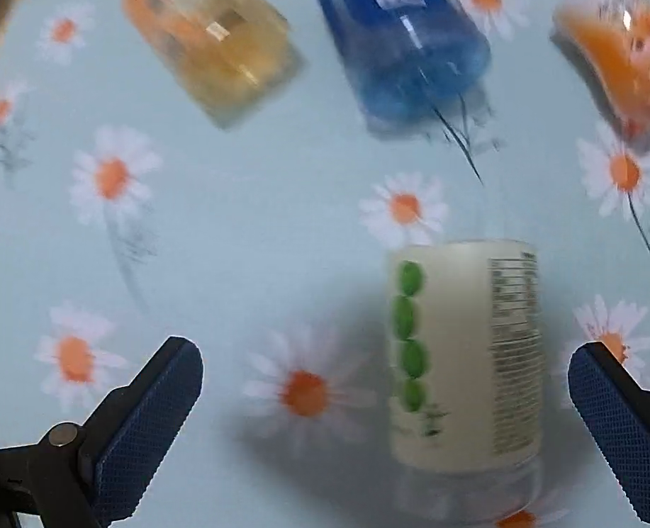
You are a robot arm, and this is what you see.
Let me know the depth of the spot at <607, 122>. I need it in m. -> About 0.201 m.
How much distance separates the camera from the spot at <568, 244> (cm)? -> About 19.8 cm.
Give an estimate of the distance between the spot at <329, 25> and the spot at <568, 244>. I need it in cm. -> About 16.3 cm.
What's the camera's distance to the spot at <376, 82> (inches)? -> About 6.7 in.
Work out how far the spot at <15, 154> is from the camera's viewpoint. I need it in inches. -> About 9.1 in.
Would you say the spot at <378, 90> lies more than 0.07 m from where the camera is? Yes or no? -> Yes.
